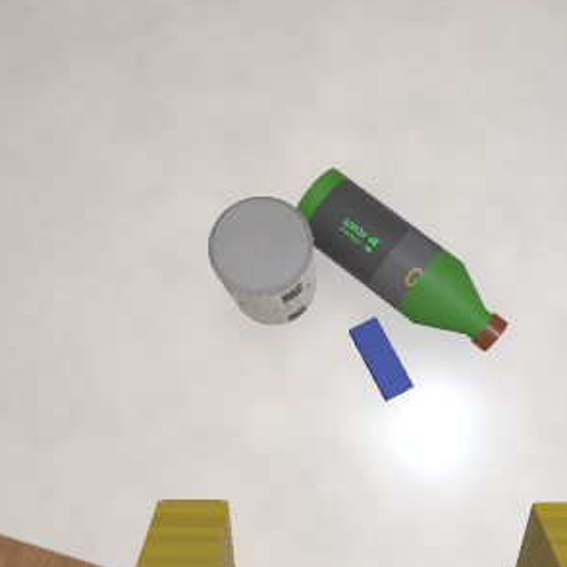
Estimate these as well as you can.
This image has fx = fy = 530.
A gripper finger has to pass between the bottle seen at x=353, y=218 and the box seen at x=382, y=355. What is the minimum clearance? 0.6 inches.
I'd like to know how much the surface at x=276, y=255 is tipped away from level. 0 degrees.
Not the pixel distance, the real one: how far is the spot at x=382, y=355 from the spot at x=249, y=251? 5.9 inches.
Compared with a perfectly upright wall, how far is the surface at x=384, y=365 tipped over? 89 degrees.
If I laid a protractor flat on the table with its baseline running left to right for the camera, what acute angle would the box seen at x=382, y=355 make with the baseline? 64 degrees.
